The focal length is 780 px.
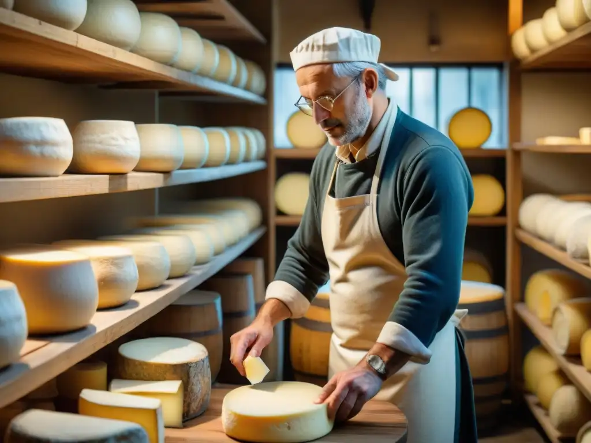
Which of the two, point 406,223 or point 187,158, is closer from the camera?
point 406,223

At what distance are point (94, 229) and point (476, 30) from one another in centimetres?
297

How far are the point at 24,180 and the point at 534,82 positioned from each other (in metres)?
3.95

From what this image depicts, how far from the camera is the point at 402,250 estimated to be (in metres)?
2.11

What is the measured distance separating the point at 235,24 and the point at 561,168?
2235 millimetres

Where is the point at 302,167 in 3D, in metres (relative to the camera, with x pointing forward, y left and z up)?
(5.12, -0.04, 0.35)

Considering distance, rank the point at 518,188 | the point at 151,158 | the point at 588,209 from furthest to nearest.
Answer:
the point at 518,188, the point at 588,209, the point at 151,158

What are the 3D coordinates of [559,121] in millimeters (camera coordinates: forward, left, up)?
(4820, -1621, 615)

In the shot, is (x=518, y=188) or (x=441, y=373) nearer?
(x=441, y=373)

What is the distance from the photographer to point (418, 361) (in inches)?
77.1

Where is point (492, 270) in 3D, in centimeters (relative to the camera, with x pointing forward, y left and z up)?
(489, -123, -31)

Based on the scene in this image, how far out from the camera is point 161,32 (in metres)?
2.48

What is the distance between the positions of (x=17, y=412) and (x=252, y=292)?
190 cm

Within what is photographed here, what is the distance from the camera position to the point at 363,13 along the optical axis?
4.81 m

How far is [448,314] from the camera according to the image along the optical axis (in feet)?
6.37

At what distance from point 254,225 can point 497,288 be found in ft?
4.35

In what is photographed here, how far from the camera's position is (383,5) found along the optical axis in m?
4.87

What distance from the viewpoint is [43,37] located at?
1.57 m

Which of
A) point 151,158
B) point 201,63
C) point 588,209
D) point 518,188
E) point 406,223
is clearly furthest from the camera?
point 518,188

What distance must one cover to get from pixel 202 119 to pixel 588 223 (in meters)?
2.48

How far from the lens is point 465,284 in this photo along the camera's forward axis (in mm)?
3986

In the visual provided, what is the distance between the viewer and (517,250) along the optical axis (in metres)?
4.54

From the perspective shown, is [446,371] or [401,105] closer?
[446,371]
